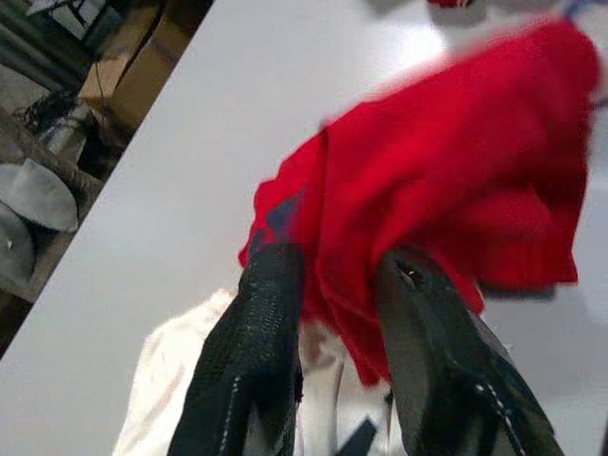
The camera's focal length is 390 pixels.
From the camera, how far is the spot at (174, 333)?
40.8cm
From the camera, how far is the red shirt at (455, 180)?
9.4cm
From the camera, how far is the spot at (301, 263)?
8.5cm
